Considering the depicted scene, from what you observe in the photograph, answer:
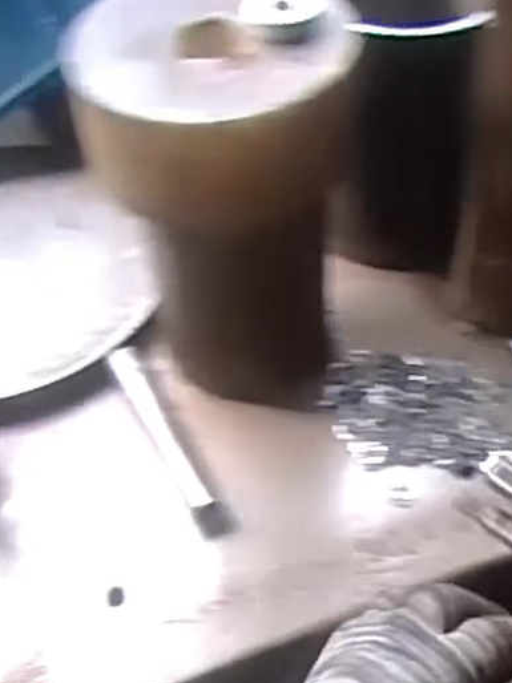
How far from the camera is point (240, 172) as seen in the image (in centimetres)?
48.3

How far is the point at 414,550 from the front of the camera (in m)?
0.539

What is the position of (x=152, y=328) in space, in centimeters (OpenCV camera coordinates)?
(-7.0, -0.7, 64.5)

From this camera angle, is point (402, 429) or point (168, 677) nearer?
point (168, 677)

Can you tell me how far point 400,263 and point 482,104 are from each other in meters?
0.129

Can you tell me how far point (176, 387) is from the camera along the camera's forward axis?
630 millimetres

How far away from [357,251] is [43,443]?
24.2 cm

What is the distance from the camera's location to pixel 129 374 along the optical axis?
2.033 ft

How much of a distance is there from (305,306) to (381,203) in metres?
0.088

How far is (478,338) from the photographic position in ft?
2.125

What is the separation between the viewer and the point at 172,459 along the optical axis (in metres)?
0.574

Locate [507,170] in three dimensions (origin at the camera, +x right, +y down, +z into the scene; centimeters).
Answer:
(14.9, -10.0, 56.7)

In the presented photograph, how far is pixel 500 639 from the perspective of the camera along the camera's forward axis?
360 millimetres

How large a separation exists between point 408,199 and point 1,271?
295 millimetres

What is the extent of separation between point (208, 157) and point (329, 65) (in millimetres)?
77

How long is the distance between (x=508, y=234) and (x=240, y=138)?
0.710ft

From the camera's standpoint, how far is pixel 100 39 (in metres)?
0.504

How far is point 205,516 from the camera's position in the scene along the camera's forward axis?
0.556 meters

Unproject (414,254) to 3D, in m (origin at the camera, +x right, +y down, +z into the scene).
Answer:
(0.109, -0.059, 0.651)
